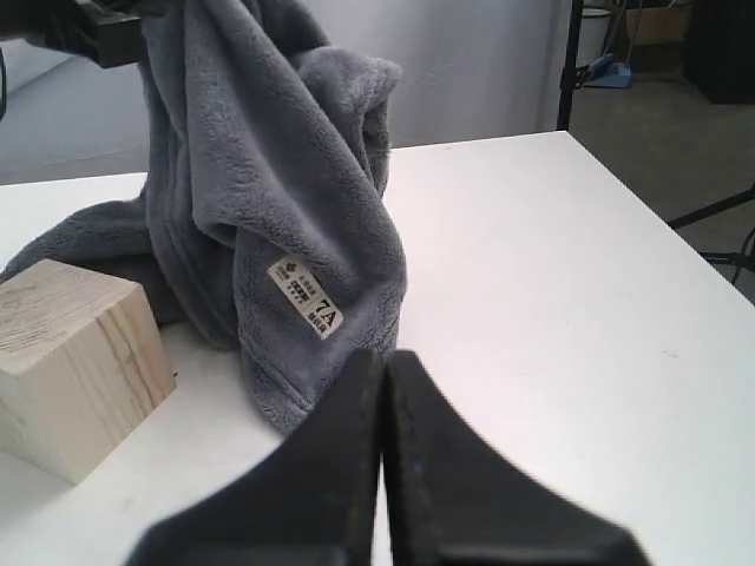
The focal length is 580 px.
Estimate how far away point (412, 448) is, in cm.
7.8
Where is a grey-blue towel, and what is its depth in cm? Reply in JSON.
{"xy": [267, 189], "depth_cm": 29.4}
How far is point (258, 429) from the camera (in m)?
0.331
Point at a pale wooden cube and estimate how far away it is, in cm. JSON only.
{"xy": [74, 362], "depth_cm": 28.7}
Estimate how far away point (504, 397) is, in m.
0.339
